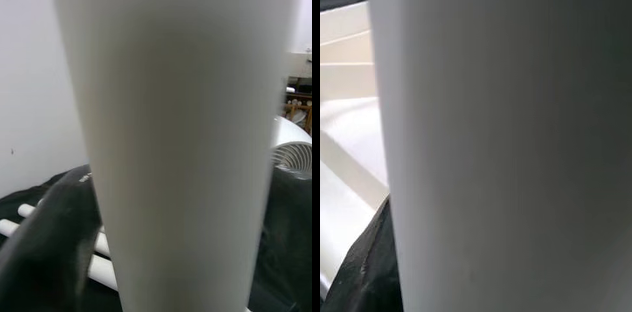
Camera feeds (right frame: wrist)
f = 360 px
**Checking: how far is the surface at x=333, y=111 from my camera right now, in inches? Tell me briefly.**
From where the picture was taken, the surface at x=333, y=111 is about 11.5 in away.

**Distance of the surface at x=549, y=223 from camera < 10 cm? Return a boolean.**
True

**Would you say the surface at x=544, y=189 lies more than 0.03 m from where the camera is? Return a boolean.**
True

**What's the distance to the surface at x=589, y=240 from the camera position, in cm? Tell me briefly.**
The z-distance from the camera to the surface at x=589, y=240 is 5.5 cm.

